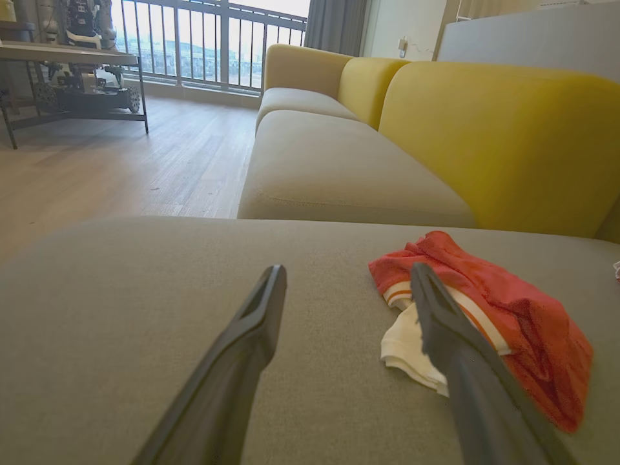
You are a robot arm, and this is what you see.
Question: depth check: pixel x=58, y=185 vs pixel x=402, y=166, which is farther
Answer: Pixel x=58, y=185.

Question: Which sits in front relative to the camera, pixel x=314, y=234 or pixel x=114, y=186?
Answer: Pixel x=314, y=234.

Question: quick check: pixel x=415, y=218 or pixel x=84, y=189 closer to cam?
Answer: Pixel x=415, y=218.

Question: How far from the camera would you say pixel x=222, y=159 is? Give it in metres.
Answer: 1.94 m.

